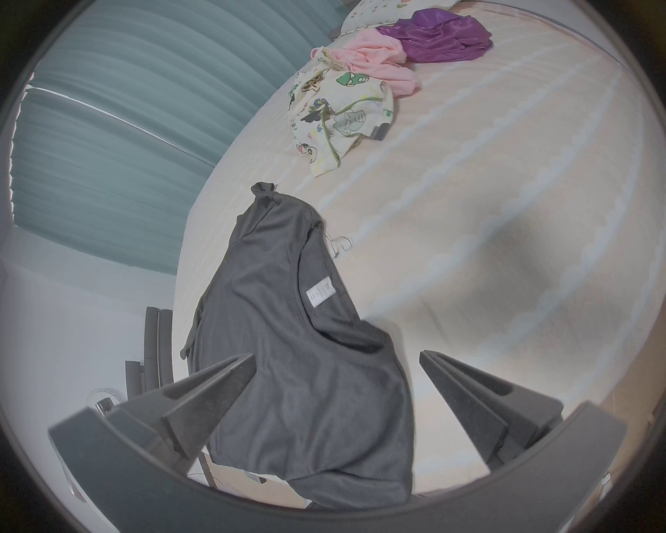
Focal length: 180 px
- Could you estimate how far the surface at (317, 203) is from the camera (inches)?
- Around 9.7 in
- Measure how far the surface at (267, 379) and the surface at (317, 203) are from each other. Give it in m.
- Around 0.252 m
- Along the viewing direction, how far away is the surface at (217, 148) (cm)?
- Around 111.5 cm
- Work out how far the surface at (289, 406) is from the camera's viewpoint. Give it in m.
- Around 0.177 m
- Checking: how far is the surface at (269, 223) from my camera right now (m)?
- Around 0.294 m
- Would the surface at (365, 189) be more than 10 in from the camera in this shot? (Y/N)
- N
